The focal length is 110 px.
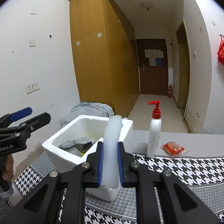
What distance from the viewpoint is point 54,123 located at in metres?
1.210

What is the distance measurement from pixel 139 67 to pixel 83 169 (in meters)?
3.819

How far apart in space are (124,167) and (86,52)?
60.68 inches

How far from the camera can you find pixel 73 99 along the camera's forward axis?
5.011ft

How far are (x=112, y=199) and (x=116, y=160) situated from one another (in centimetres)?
18.4

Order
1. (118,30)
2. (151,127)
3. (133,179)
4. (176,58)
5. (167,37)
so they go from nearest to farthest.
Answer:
(133,179)
(151,127)
(118,30)
(176,58)
(167,37)

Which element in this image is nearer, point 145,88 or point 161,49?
point 161,49

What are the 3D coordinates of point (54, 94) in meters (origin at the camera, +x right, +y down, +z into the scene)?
(-0.718, -0.229, 1.174)

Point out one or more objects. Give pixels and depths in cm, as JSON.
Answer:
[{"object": "box", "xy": [63, 155], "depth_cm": 17.7}, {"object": "grey cloth", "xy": [76, 143], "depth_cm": 24.7}, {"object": "red snack packet", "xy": [172, 148], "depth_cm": 32.8}, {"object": "bent white foam strip", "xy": [112, 137], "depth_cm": 12.5}]

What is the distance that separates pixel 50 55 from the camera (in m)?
1.016

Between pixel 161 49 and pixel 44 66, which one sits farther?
pixel 161 49

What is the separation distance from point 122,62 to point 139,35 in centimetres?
227.8

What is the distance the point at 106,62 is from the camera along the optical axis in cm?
125.9

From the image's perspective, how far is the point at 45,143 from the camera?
212 mm

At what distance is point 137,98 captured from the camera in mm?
3350

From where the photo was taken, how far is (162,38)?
2.614 m

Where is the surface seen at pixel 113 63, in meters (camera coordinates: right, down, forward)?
(0.028, -0.689, 1.378)

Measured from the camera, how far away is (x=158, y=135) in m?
0.300
